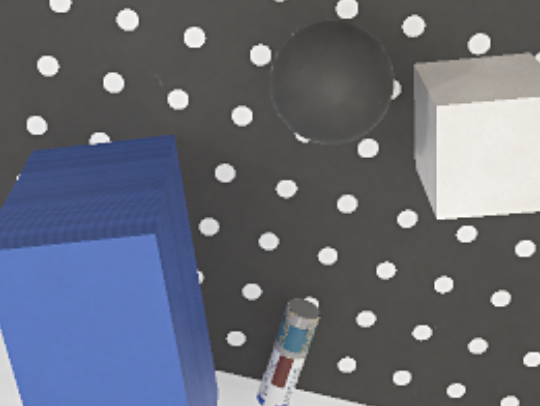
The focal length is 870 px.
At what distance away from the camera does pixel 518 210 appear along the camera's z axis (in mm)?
302

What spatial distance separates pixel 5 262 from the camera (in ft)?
0.88

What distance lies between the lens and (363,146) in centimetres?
33.5

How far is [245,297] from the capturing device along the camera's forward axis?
1.203ft

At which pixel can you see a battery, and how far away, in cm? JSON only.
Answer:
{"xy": [288, 355], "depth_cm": 36.3}

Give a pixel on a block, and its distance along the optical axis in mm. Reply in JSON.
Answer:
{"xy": [108, 334], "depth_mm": 281}

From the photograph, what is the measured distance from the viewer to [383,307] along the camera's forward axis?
370 millimetres

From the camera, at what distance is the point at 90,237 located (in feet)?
0.87

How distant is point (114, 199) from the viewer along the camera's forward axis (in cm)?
28.7
